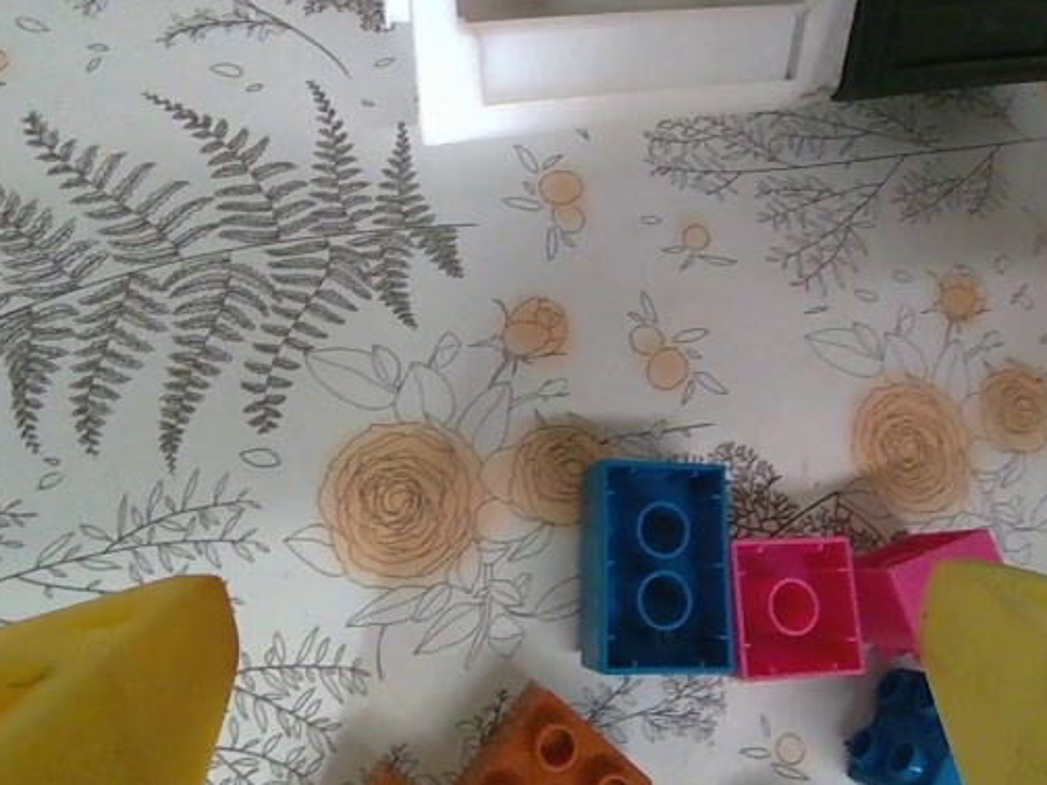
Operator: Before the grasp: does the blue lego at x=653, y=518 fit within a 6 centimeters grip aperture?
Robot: Yes.
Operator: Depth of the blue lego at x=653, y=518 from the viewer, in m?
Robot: Roughly 0.20 meters.
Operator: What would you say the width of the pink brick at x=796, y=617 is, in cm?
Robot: Roughly 3 centimeters.
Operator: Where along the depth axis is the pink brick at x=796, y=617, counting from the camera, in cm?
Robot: Roughly 19 centimeters.
